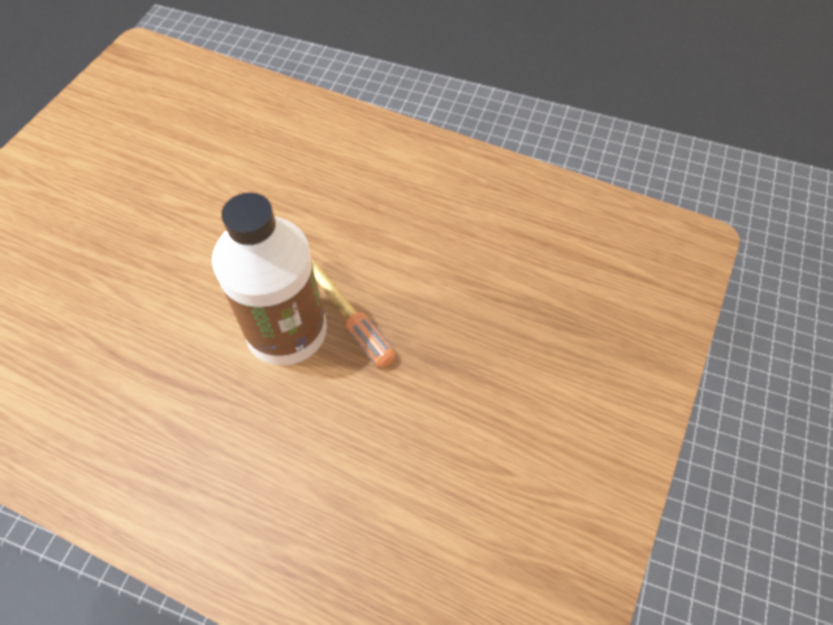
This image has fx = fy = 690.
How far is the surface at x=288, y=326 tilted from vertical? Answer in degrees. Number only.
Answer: 0
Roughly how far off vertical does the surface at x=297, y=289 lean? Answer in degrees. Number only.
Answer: 0
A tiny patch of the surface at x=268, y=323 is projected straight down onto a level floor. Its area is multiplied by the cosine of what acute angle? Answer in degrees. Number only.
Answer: 90
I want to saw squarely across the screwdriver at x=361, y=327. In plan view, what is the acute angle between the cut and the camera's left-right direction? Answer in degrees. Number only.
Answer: 36
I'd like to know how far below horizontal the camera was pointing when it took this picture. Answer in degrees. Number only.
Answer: 59
